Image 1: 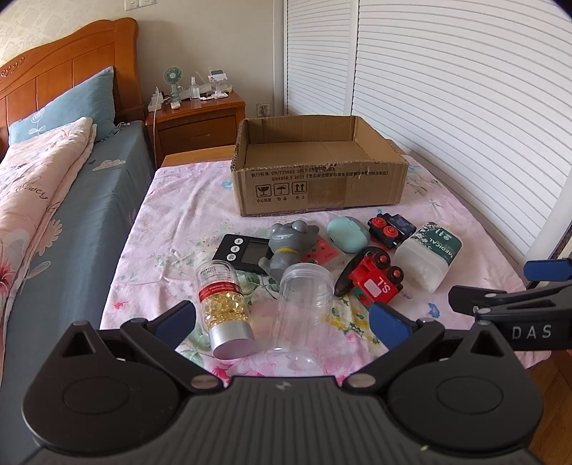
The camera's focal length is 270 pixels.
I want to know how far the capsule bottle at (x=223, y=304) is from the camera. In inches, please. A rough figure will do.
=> 9
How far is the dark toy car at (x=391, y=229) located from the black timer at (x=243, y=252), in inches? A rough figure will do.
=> 7
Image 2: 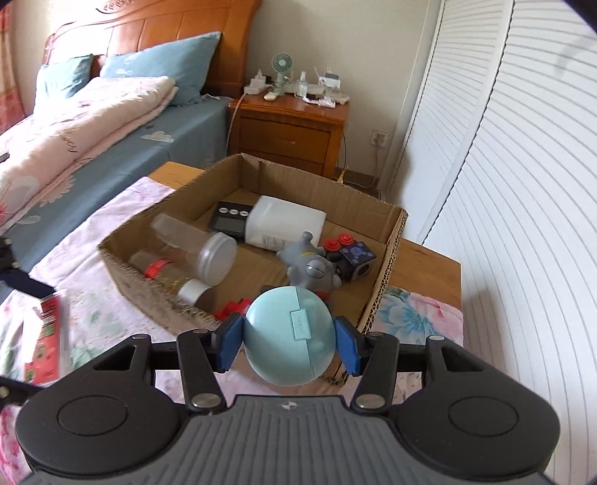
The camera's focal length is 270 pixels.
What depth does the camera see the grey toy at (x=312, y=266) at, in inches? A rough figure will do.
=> 10
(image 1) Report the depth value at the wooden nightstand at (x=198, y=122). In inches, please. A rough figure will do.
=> 44
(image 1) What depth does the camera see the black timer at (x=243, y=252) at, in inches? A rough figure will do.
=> 13
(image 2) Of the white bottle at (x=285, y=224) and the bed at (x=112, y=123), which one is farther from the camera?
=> bed
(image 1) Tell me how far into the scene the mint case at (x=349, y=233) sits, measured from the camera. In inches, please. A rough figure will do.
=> 13
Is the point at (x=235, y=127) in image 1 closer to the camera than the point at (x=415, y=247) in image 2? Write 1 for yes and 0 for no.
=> 0
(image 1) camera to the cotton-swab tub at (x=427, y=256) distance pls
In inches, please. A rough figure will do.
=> 10
